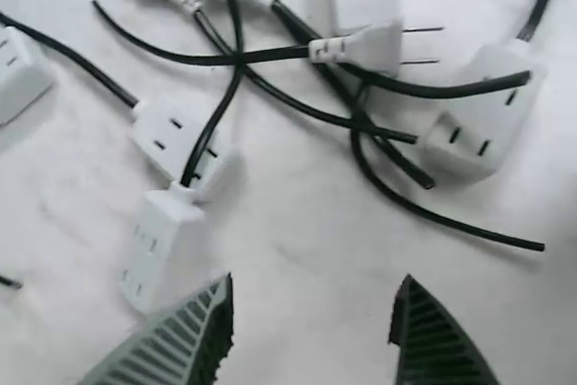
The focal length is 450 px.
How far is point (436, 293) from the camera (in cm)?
18.4
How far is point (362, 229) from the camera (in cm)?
18.7
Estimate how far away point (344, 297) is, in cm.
18.7
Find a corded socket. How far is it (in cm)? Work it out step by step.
Location: (169, 265)
Opposite edges: (131, 240), (212, 262)
Size in the image = √((212 − 131)² + (262 − 240)²) = 84 px
True size ≈ 3.6 cm
Depth = focal length × true size ÷ size in the image = 450 × 3.6 ÷ 84 = 19.3 cm
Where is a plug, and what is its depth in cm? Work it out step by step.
Location: (472, 137)
Opposite edges: (453, 173), (522, 41)
Size in the image = √((522 − 453)² + (173 − 41)²) = 149 px
True size ≈ 5.6 cm
Depth = focal length × true size ÷ size in the image = 450 × 5.6 ÷ 149 = 16.9 cm
